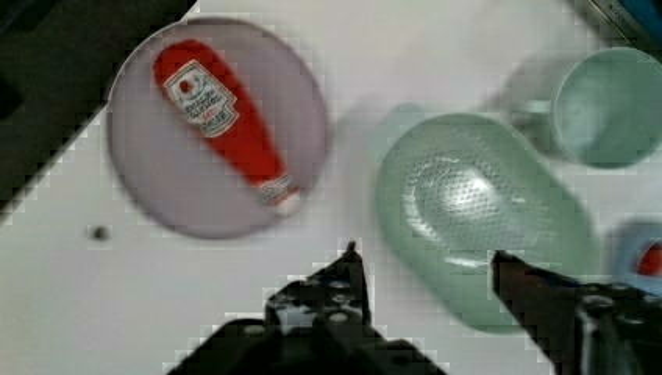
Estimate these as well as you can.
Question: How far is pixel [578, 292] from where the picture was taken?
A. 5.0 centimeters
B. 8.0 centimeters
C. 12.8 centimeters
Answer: C.

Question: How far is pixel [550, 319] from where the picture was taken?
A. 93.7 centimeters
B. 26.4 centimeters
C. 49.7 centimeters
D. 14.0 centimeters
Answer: D.

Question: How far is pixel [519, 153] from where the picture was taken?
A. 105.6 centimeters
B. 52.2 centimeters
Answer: B.

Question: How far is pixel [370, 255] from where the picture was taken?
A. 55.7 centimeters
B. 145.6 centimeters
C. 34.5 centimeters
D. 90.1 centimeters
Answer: A.

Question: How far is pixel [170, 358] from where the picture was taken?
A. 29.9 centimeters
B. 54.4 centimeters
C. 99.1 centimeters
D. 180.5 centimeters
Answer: B.

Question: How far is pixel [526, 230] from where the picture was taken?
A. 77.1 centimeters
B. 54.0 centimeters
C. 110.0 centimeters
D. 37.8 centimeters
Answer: B.

